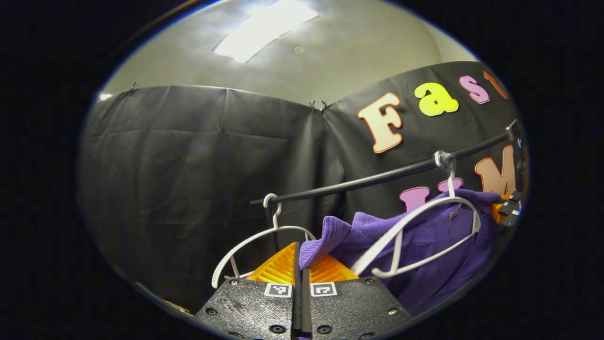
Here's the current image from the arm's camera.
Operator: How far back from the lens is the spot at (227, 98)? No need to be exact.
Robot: It's roughly 0.63 m from the lens.
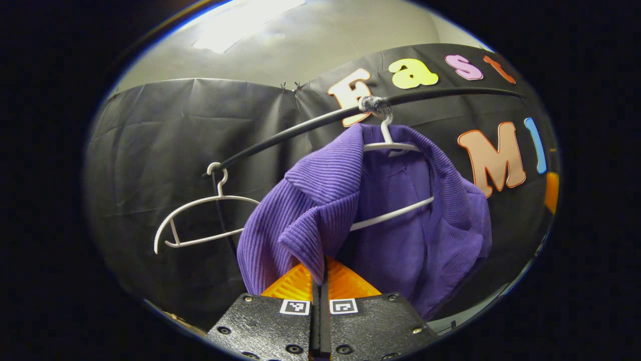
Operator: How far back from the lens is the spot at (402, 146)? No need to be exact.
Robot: It's roughly 0.19 m from the lens.
